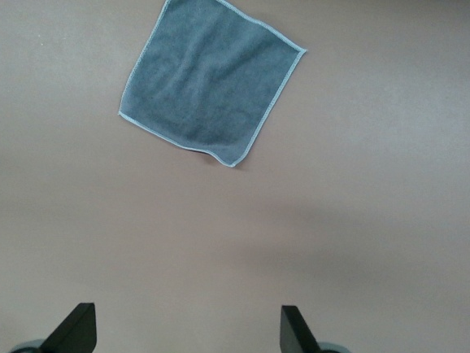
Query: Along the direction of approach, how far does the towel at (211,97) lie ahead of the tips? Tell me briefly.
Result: 382 mm along the approach axis.
